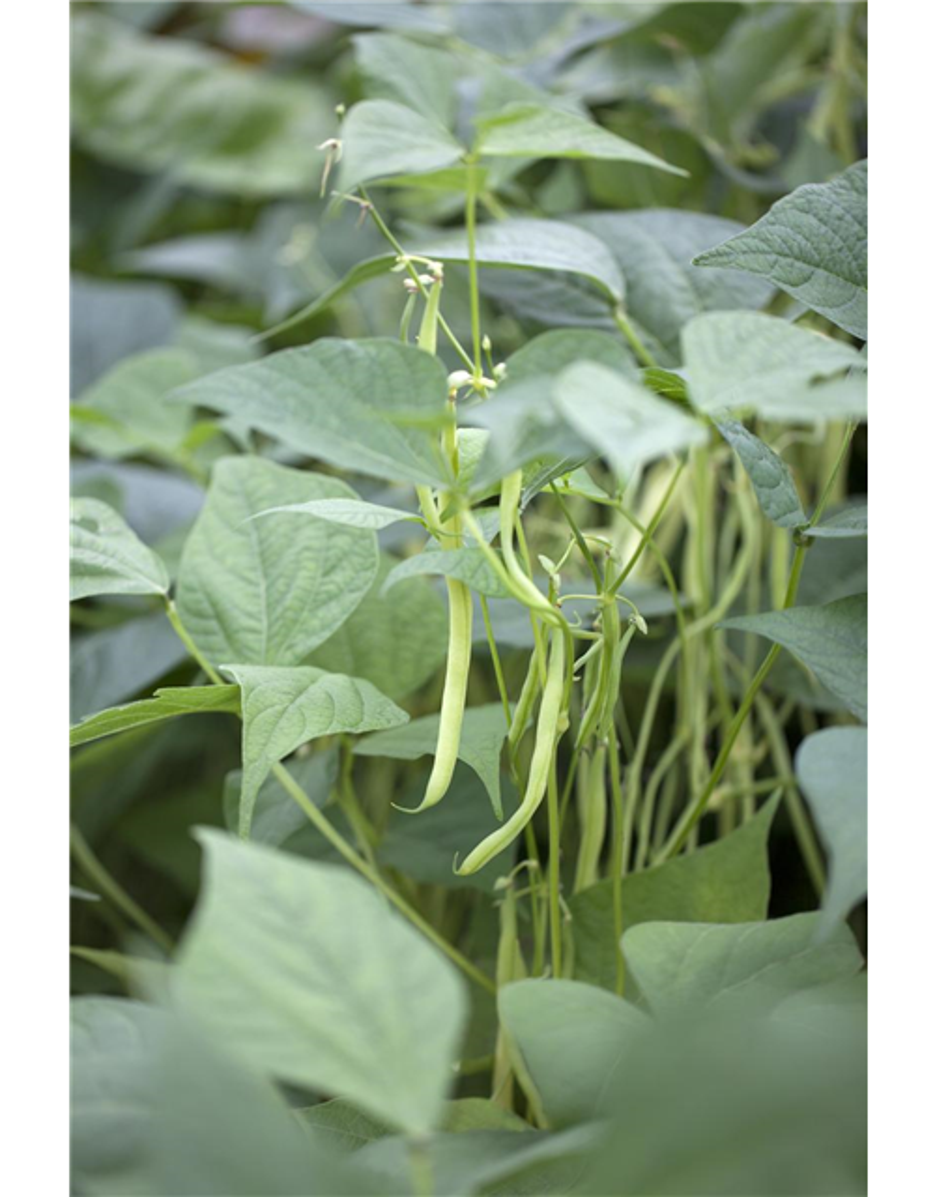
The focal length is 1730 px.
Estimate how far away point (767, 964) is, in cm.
68.6
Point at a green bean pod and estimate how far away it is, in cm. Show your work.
Pixel: (535, 765)
Endpoints: (475, 872), (563, 636)
Apparent size = sqrt((563 - 475)^2 + (872 - 636)^2) = 252 px
Real size ≈ 10.2 cm
Distance = focal length * real size / apparent size = 1730 * 10.2 / 252 = 70.0 cm
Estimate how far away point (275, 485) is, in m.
0.898
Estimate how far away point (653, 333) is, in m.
0.992
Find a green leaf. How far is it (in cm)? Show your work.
Pixel: (322, 984)
Endpoints: (206, 887), (445, 1089)
Apparent size = sqrt((445 - 206)^2 + (1089 - 887)^2) = 313 px
Real size ≈ 9.8 cm
Distance = focal length * real size / apparent size = 1730 * 9.8 / 313 = 54.2 cm
